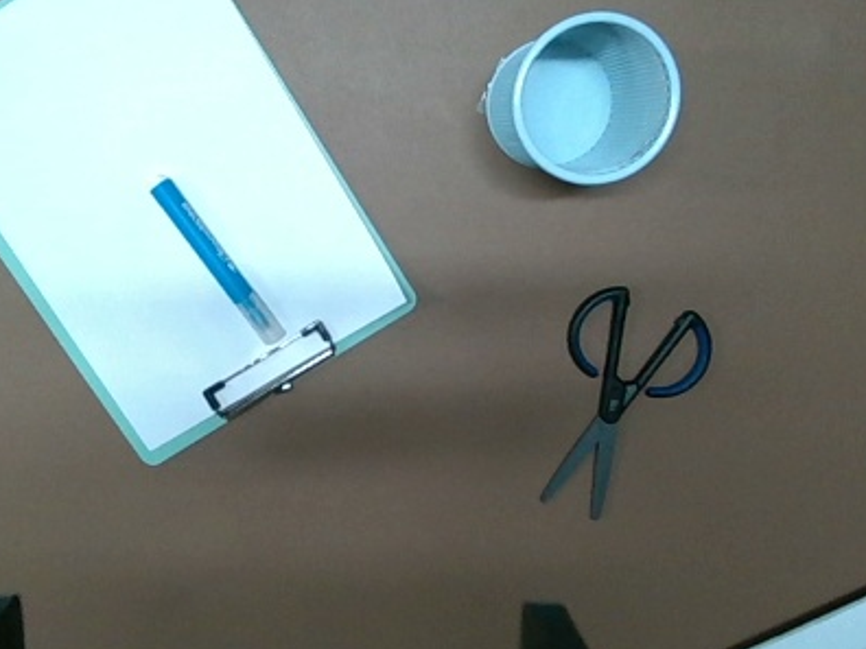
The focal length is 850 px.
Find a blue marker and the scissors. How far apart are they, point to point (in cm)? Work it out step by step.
Blue marker: at (167, 193), depth ≈ 54.7 cm
Scissors: at (619, 390), depth ≈ 57.6 cm
Difference in the image plane ≈ 32.9 cm
Depth difference = 57.6 − 54.7 = 2.9 cm
Straight-line distance = √(difference in the image plane² + depth difference²) = √(32.9² + 2.9²) = 33.0 cm
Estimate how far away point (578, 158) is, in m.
0.541
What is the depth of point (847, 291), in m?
0.564
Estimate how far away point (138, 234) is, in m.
0.562
